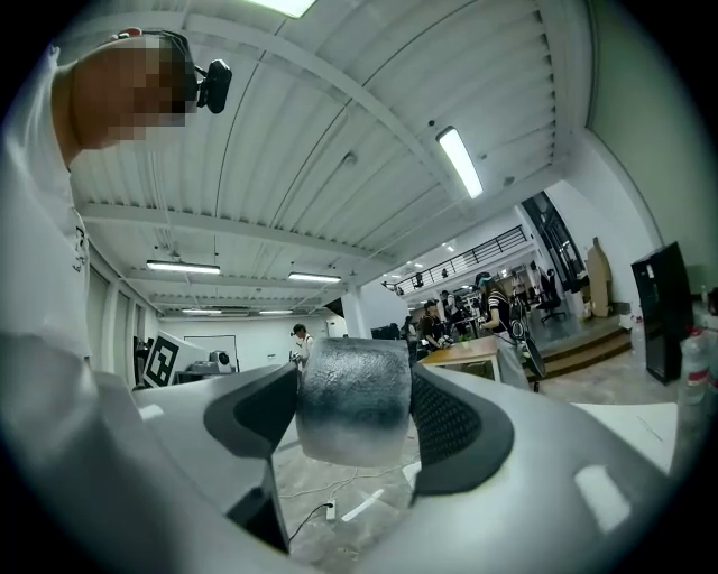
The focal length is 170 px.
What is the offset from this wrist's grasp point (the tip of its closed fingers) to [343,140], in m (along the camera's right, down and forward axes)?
(-0.113, -1.374, 1.186)

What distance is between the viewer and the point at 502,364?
1.401 metres

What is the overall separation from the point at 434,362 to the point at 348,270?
3.059 m

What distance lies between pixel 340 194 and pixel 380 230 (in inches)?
45.10

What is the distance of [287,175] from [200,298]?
4.789 m

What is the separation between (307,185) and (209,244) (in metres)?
1.906

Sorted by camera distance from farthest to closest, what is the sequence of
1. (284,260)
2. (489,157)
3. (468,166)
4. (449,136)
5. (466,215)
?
(284,260) → (466,215) → (489,157) → (468,166) → (449,136)

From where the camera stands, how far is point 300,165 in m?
1.449

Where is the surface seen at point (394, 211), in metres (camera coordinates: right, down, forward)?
(0.574, -1.110, 2.454)

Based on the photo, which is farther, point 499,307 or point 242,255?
point 242,255

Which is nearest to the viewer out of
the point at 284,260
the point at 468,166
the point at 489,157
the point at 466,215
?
the point at 468,166

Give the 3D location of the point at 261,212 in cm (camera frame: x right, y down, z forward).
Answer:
(-120.8, -90.9, 190.8)

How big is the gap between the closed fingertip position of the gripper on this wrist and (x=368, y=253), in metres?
3.523

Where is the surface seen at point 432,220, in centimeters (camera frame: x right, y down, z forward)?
(140.1, -117.7, 288.9)

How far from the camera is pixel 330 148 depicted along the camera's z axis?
4.410ft

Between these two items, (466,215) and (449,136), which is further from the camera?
(466,215)

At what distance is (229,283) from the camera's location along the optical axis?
329.8cm

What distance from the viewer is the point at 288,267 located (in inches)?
139.19

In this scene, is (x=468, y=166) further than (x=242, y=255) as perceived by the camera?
No

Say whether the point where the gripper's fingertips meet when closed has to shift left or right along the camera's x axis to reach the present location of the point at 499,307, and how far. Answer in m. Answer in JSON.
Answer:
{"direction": "right", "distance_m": 1.510}

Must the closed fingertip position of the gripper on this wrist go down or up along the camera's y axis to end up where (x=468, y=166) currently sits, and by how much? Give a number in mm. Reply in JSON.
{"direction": "up", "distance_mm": 1259}

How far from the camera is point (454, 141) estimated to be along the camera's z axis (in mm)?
1087

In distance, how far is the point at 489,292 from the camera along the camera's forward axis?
1.612 meters

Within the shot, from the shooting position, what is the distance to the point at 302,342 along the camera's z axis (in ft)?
9.893

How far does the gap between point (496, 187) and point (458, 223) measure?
957mm

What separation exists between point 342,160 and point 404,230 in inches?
73.23

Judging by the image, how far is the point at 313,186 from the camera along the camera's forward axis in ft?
5.724
